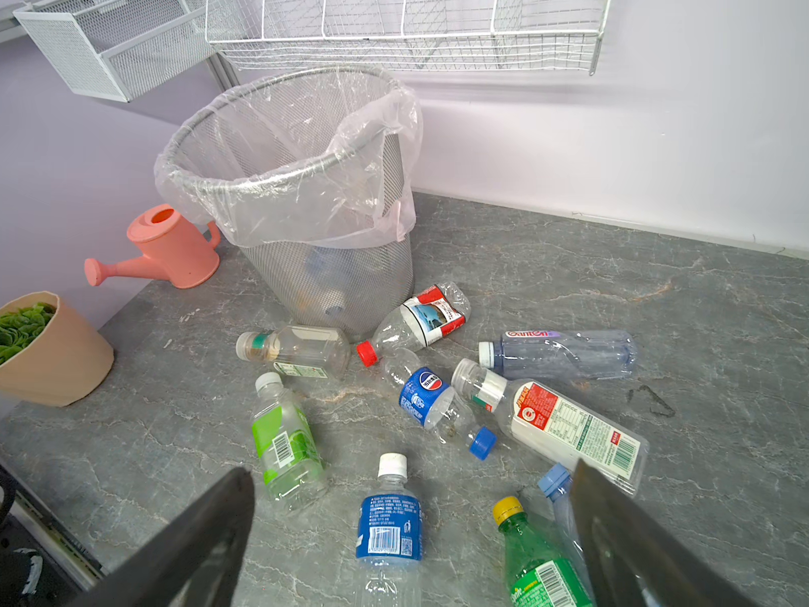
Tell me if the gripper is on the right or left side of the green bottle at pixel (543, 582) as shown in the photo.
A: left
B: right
A
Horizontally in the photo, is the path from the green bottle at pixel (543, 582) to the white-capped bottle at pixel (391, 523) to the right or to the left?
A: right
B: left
B
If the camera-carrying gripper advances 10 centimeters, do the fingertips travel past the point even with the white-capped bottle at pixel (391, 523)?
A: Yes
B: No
B
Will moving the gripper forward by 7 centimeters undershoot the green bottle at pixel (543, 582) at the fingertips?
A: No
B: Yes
B
